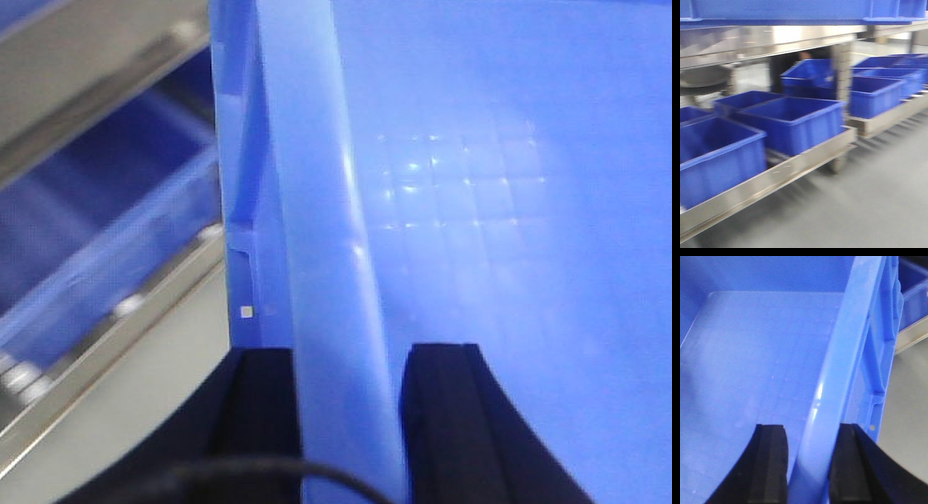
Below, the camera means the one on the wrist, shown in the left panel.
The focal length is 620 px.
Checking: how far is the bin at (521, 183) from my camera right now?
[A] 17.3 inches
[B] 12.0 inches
B
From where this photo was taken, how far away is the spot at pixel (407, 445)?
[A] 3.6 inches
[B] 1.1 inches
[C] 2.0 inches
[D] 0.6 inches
A
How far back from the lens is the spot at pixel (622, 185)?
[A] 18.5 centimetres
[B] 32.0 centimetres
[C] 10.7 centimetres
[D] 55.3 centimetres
B
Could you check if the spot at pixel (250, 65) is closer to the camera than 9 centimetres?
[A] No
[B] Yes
A
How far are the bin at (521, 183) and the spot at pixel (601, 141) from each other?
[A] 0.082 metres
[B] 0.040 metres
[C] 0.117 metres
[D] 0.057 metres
D
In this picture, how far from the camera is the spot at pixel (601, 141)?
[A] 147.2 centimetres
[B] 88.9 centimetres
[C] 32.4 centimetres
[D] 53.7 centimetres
C
